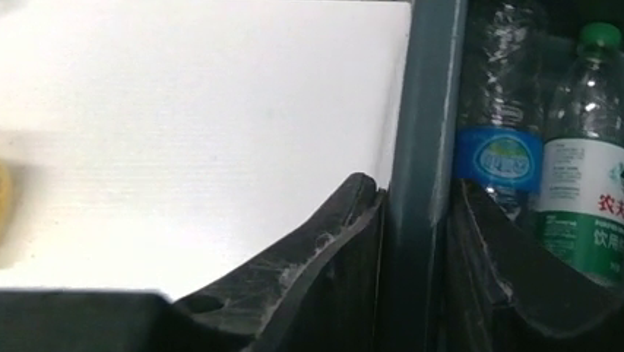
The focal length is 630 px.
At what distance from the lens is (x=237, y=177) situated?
46.1cm

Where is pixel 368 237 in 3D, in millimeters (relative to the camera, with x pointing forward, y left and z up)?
(108, -10, -10)

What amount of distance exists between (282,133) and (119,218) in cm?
12.2

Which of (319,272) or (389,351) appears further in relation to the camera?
(389,351)

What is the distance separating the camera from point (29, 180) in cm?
45.2

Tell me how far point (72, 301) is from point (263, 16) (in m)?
0.465

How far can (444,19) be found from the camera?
12.0cm

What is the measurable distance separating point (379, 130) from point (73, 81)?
0.711 ft

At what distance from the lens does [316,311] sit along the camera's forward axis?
7.2cm

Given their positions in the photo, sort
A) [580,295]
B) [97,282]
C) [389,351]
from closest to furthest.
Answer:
[580,295] → [389,351] → [97,282]

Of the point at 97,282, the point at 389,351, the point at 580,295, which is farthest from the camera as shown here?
the point at 97,282

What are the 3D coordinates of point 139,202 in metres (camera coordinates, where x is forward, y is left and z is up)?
(0.454, 0.113, -0.016)

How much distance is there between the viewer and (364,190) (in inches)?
5.01

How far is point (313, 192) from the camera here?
463 mm

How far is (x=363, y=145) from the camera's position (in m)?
0.472

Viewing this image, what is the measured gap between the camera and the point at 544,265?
3.37 inches

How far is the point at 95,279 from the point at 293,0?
0.786 feet

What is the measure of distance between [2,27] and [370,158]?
273 millimetres

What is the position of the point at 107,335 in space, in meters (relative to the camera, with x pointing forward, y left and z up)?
(0.036, 0.010, -0.008)

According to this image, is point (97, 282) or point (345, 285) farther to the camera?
point (97, 282)

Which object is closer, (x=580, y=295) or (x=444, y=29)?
(x=580, y=295)

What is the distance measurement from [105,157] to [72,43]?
0.087 meters

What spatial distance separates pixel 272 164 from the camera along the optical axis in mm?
465
